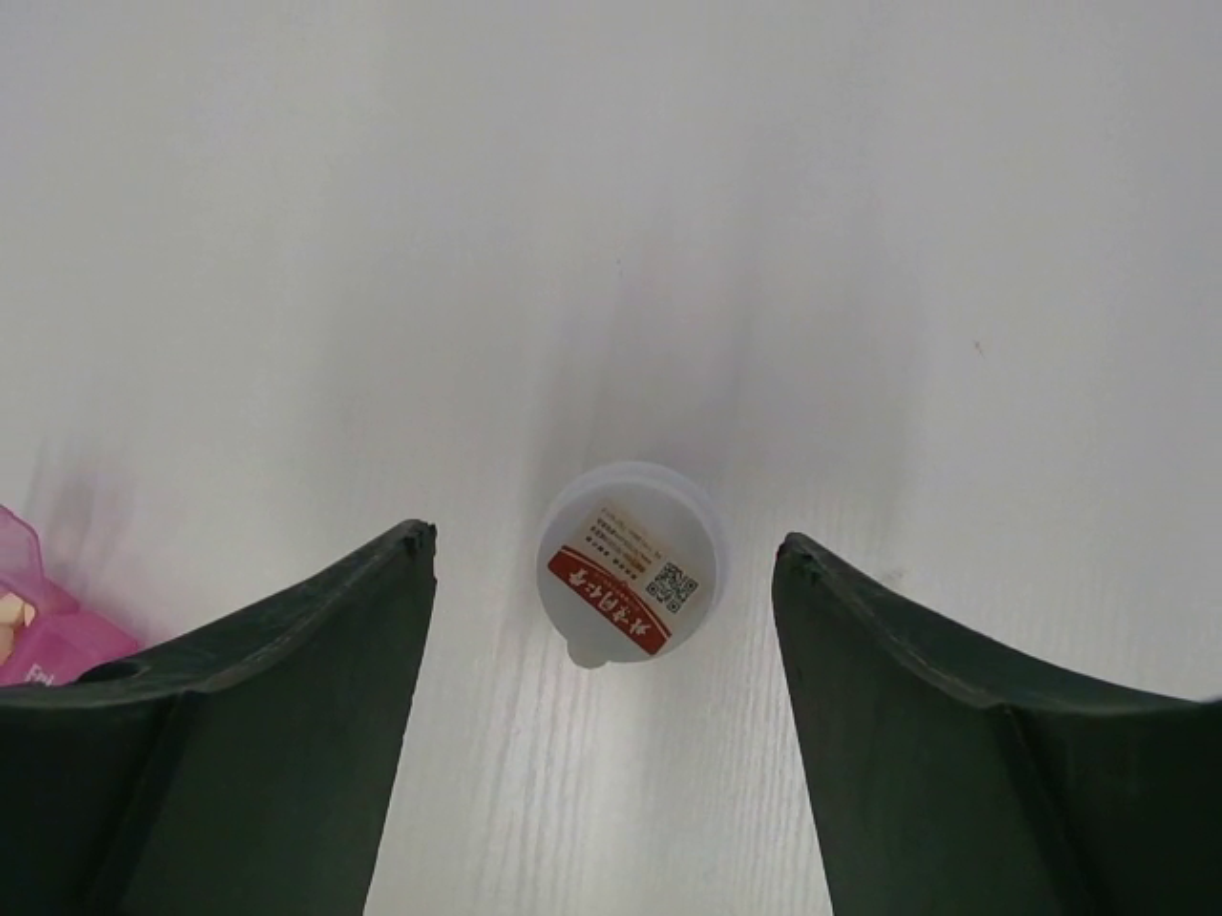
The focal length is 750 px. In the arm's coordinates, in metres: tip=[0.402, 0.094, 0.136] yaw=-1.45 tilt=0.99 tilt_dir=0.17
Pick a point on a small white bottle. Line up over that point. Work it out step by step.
Small white bottle: pixel (634, 554)
Where the gripper would land: (603, 547)
Error right in the picture ≈ 0.006 m
Error up in the picture ≈ -0.002 m
Picture right, in the arm's axes = (cos(yaw), sin(yaw)) = (cos(-1.45), sin(-1.45)) = (0.121, -0.993)
Picture up, in the arm's axes = (-sin(yaw), cos(yaw)) = (0.993, 0.121)
Move = error right * picture right + error up * picture up = 0.006 * (0.121, -0.993) + (-0.002) * (0.993, 0.121) = (-0.001, -0.006) m
Target = tip + move = (0.402, 0.094) + (-0.001, -0.006) = (0.401, 0.088) m
Distance to move = sqrt((-0.001)^2 + (-0.006)^2) = 0.006 m
Lined up before the move (within 0.02 m)? 0.006 < 0.02, so yes
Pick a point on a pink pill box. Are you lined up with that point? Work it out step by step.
Pink pill box: pixel (52, 638)
Where the gripper would land: (603, 547)
Error right in the picture ≈ -0.195 m
Error up in the picture ≈ -0.034 m
Picture right, in the arm's axes = (cos(yaw), sin(yaw)) = (cos(-1.45), sin(-1.45)) = (0.121, -0.993)
Picture up, in the arm's axes = (-sin(yaw), cos(yaw)) = (0.993, 0.121)
Move = error right * picture right + error up * picture up = -0.195 * (0.121, -0.993) + (-0.034) * (0.993, 0.121) = (-0.057, 0.190) m
Target = tip + move = (0.402, 0.094) + (-0.057, 0.190) = (0.345, 0.284) m
Distance to move = sqrt((-0.057)^2 + 0.190^2) = 0.198 m
Lined up (within 0.02 m)? 0.198 >= 0.02, so no
